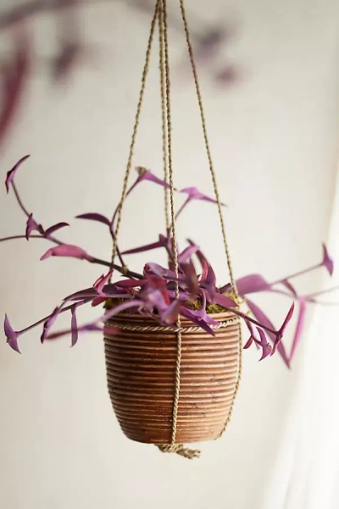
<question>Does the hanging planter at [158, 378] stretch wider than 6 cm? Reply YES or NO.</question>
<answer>YES</answer>
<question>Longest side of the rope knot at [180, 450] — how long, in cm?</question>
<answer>4.7</answer>
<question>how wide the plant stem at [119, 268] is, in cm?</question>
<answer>0.6</answer>
